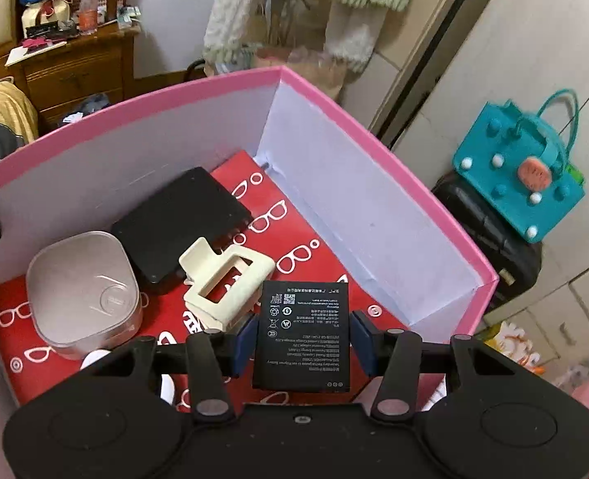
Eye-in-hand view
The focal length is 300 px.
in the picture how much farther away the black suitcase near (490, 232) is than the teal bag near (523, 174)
0.106 m
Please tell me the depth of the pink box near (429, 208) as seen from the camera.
0.171 m
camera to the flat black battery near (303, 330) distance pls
0.144 m
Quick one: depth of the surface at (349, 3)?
0.705 m
